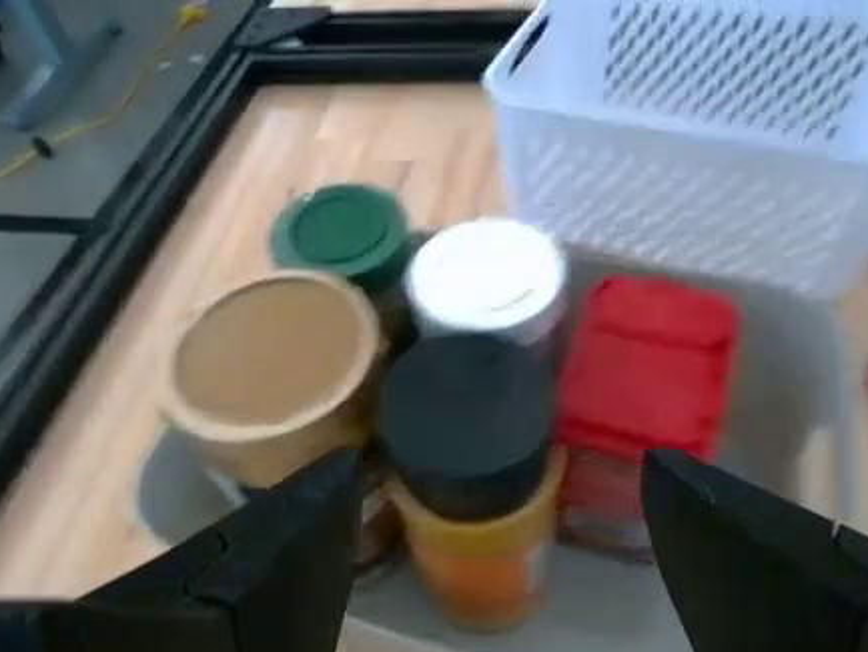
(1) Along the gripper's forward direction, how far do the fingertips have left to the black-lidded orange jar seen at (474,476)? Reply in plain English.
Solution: Along the tool axis, the black-lidded orange jar seen at (474,476) sits beyond the tool tip by 3.3 centimeters.
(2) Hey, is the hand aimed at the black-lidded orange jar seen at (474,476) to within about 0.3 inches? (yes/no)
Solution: no
